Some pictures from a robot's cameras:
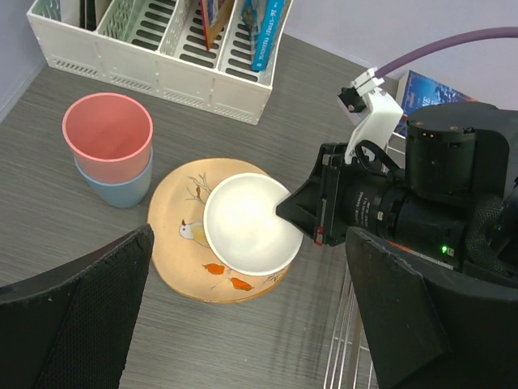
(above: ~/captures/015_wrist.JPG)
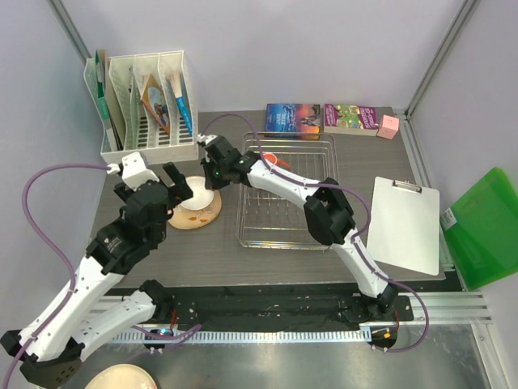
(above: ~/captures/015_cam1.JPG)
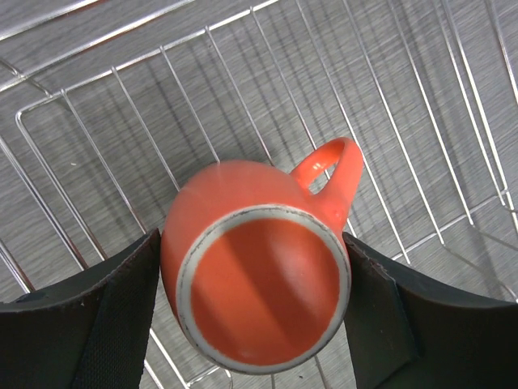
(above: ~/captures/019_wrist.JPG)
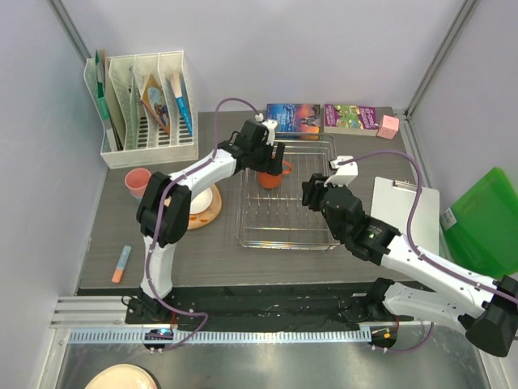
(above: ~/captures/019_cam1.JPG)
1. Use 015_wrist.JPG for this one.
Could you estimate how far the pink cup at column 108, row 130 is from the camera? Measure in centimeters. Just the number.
34
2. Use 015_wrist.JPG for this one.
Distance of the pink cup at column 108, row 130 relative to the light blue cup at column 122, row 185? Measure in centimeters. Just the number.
7
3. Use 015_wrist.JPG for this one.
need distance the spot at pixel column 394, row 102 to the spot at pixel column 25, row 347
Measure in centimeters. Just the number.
30
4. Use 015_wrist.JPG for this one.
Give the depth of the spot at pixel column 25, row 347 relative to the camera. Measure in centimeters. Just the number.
7
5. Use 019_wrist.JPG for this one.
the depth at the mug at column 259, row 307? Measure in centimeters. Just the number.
10
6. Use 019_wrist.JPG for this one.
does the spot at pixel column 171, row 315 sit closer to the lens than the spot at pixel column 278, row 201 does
No
